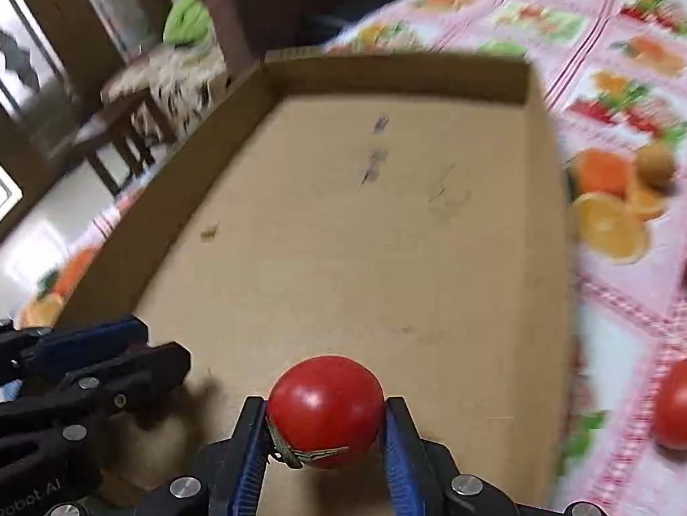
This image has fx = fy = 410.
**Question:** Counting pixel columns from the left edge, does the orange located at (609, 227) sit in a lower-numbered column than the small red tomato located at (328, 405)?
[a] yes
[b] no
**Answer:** b

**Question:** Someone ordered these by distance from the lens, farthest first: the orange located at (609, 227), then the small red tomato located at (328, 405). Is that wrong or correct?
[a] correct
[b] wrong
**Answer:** a

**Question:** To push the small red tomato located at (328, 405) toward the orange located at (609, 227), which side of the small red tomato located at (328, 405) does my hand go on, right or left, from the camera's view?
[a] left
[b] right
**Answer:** a

